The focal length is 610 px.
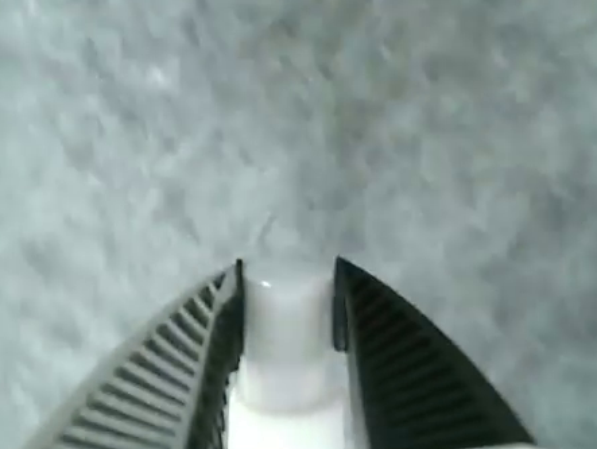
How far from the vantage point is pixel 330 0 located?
0.15 metres

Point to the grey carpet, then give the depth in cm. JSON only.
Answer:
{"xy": [95, 89], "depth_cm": 16.3}

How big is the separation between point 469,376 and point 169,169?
10.2cm

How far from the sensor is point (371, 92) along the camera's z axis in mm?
156

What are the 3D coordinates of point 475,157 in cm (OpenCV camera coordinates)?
(4.6, -1.8, 15.7)

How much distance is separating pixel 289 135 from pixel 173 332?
70mm

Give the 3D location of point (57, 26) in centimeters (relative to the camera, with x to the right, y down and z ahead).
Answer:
(-6.3, -5.2, 16.0)

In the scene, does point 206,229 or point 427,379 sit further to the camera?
point 206,229

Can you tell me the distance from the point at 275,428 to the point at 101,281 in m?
0.07

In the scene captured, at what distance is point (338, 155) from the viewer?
0.16 m

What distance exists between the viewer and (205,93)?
0.16 m

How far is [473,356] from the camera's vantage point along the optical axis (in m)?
0.17

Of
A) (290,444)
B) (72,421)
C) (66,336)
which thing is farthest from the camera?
(66,336)

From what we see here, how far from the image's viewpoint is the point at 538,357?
170 mm

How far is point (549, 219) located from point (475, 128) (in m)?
0.03

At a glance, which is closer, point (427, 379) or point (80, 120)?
point (427, 379)

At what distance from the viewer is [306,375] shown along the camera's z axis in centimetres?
13.0

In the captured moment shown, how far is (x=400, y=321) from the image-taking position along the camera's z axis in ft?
0.36
